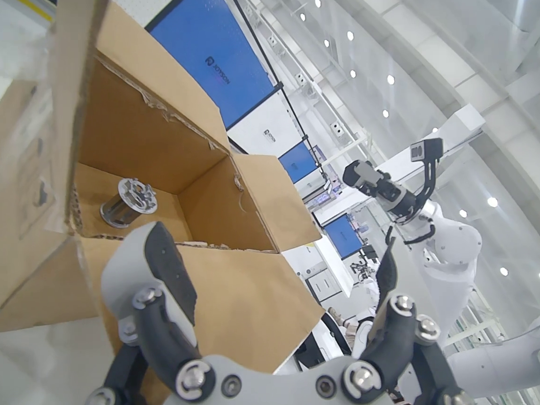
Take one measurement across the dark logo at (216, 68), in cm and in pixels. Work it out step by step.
Physical size ≈ 33.5 cm
Opposite edges: (207, 57), (227, 83)
Apparent size = √((227 − 207)² + (83 − 57)²) = 33 px
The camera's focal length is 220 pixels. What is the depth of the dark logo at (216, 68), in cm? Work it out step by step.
Depth = focal length × physical size ÷ apparent size = 220 × 33.5 ÷ 33 = 223.3 cm
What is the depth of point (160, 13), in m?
1.750
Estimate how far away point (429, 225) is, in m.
0.407
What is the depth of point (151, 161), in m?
0.377
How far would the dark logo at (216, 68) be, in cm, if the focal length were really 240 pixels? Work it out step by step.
Depth = focal length × physical size ÷ apparent size = 240 × 33.5 ÷ 33 = 243.6 cm
